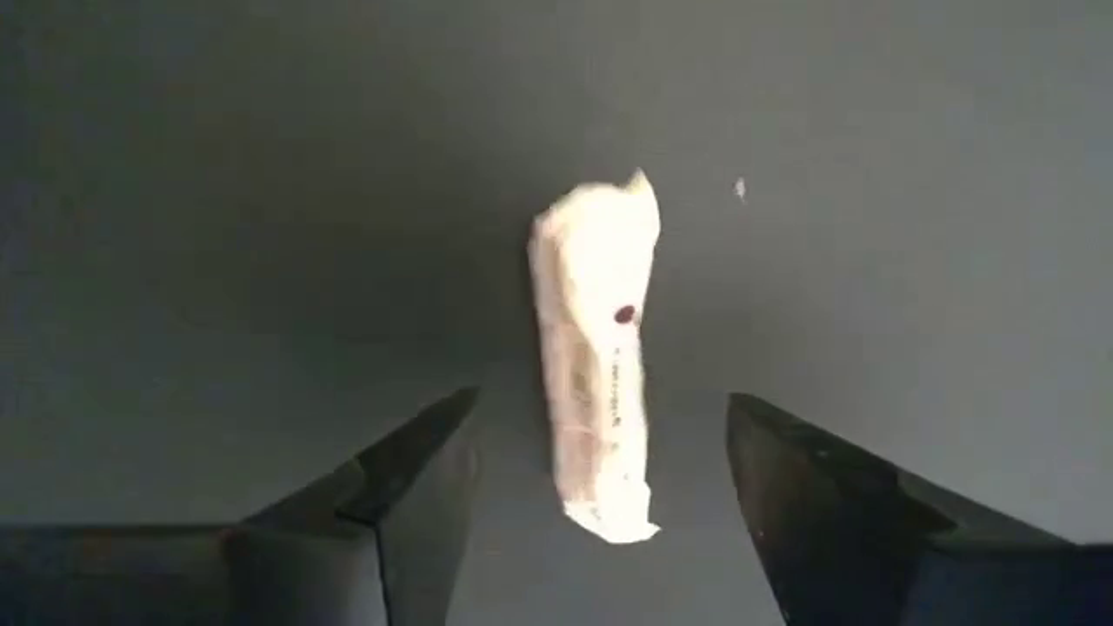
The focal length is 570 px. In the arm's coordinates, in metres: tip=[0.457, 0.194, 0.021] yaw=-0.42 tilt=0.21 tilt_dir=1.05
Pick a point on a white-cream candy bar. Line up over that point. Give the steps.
White-cream candy bar: pixel (599, 364)
Where the gripper would land: (609, 395)
Error right in the image ≈ -0.002 m
Error up in the image ≈ 0.008 m
Image right, in the arm's axes = (cos(yaw), sin(yaw)) = (cos(-0.42), sin(-0.42)) = (0.913, -0.408)
Image up, in the arm's axes = (-sin(yaw), cos(yaw)) = (0.408, 0.913)
Move = error right * image right + error up * image up = -0.002 * (0.913, -0.408) + 0.008 * (0.408, 0.913) = (0.001, 0.008) m
Target = tip + move = (0.457, 0.194) + (0.001, 0.008) = (0.458, 0.202) m
Length of the move = sqrt(0.001^2 + 0.008^2) = 0.008 m
Lined up to begin with (within 0.02 m)? 0.008 < 0.02, so yes
